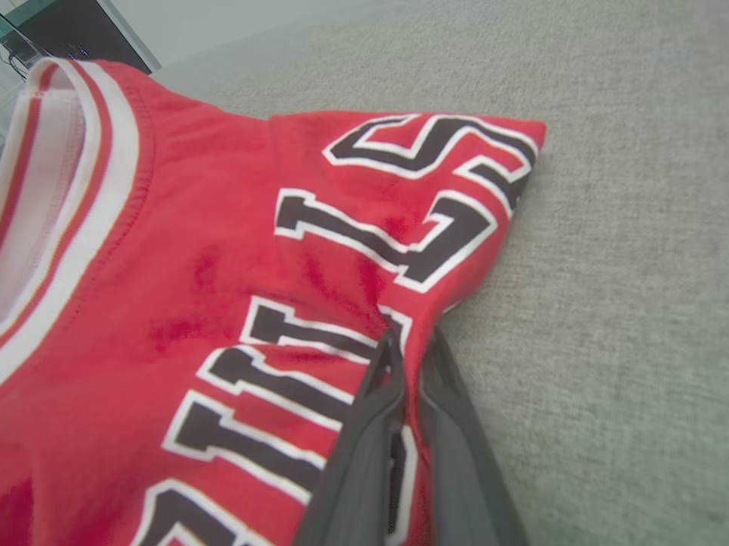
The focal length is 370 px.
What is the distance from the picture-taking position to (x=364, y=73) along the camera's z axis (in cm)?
19.9

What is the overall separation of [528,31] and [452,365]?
0.520ft

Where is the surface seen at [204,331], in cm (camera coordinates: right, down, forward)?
(-4.3, 1.6, 10.5)

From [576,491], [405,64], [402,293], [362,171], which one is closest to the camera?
[576,491]

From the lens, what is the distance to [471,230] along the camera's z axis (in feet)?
0.292

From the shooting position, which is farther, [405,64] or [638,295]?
[405,64]

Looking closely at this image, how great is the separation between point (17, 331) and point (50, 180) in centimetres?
7.1

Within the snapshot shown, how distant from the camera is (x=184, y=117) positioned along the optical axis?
0.489 feet

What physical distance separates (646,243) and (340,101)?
151 mm

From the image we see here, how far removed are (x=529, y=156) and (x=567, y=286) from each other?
38 millimetres

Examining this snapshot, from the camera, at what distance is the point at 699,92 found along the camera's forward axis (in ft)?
0.334

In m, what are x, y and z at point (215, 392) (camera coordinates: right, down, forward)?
(-0.035, 0.029, 0.091)

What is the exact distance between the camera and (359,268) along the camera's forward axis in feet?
0.311

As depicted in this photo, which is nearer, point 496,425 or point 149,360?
point 496,425

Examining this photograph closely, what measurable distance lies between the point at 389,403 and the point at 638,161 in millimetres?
93

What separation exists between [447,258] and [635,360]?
0.149ft

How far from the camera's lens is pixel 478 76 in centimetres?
15.3

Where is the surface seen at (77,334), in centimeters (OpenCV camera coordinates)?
(-8.0, 1.7, 11.0)

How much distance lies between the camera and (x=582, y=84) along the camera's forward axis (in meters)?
0.125

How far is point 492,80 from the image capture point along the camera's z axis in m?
0.147

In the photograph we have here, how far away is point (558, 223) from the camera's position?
0.316 ft

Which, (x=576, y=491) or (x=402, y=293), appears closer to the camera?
(x=576, y=491)

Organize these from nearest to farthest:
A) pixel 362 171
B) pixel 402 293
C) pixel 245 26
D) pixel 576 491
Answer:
pixel 576 491, pixel 402 293, pixel 362 171, pixel 245 26
